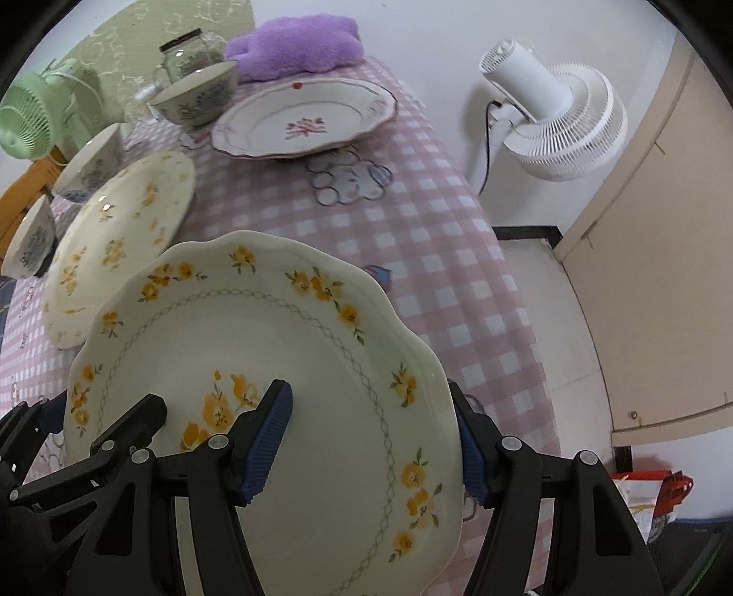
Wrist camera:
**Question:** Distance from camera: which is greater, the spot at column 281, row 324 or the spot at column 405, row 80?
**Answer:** the spot at column 405, row 80

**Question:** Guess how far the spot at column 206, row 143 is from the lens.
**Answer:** 24.2 cm

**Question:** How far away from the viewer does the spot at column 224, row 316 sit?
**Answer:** 13.3 cm

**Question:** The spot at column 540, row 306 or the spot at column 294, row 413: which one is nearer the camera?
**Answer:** the spot at column 294, row 413

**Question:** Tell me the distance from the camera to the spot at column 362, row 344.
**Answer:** 11.3 cm

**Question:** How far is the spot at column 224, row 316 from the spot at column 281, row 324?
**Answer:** 3.3 cm

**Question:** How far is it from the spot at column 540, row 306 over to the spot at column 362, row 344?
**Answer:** 108.1 cm

